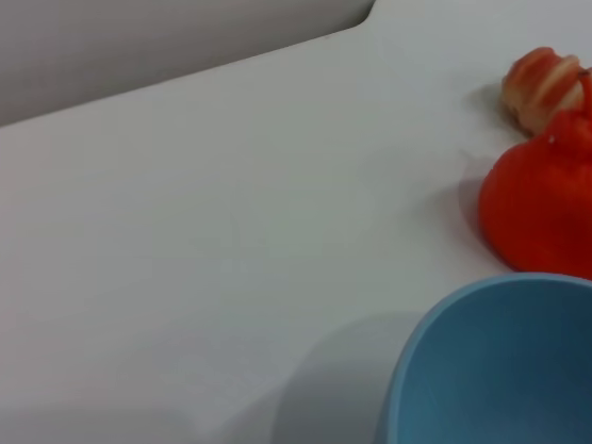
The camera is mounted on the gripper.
I need the actual distance from the spot at pixel (578,161) to the spot at pixel (343,215), not the on-screen one. Give it in inches. Answer: 4.3
I need the actual distance from the spot at pixel (375,394) to the spot at pixel (226,214), not the on-screen one. Give it in inches. Answer: 4.2
I need the actual distance from the spot at pixel (492,53) to the spot at pixel (10,170), not the on-screen one. Give it in inches. Answer: 13.1
Can you tell if the spot at pixel (375,394) is closer to the camera than the spot at pixel (522,217)? Yes or no? Answer: yes
distance from camera to the spot at pixel (226,214)? Give it in inches. Answer: 12.0
Depth order question: does the spot at pixel (343,215) come after the spot at pixel (492,53) going away from the camera? Yes or no? Answer: no
please estimate depth for the spot at pixel (10,170)
Give it in inches. Answer: 11.4
Is the spot at pixel (578,161) at less than 7 inches from the camera? Yes or no? Answer: no
